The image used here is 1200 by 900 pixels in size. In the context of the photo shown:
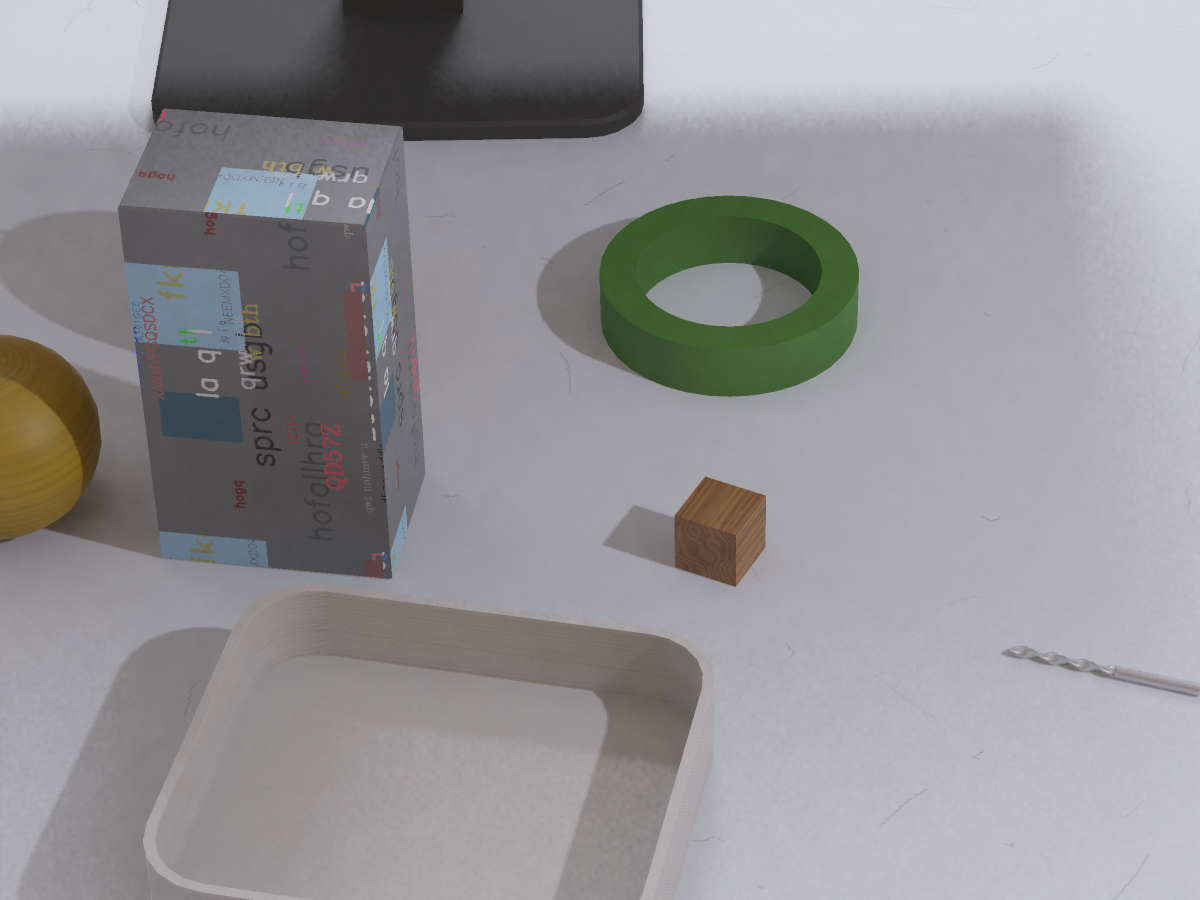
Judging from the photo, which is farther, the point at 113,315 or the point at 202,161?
the point at 113,315

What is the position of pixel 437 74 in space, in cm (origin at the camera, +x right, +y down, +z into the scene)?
(-7.3, -16.8, 162.8)

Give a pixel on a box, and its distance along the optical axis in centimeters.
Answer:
[276,340], 131.1 centimeters

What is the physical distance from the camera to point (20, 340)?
4.541ft

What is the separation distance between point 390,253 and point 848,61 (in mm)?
393

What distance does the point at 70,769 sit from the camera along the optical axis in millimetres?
1300

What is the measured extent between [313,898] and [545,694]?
12.8cm

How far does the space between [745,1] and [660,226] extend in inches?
8.56

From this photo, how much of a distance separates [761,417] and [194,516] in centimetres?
23.4

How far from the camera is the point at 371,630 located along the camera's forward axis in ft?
4.353

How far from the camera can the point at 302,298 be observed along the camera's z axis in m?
1.297

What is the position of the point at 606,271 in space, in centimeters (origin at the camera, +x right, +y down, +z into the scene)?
(0.3, -7.3, 148.6)

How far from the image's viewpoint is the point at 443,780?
1.287 m

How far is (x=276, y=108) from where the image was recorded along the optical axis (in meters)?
1.610

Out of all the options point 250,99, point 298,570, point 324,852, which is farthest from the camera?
point 250,99

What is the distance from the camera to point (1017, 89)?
162.7cm

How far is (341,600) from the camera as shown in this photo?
4.332 ft

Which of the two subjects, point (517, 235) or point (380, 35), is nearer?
point (517, 235)
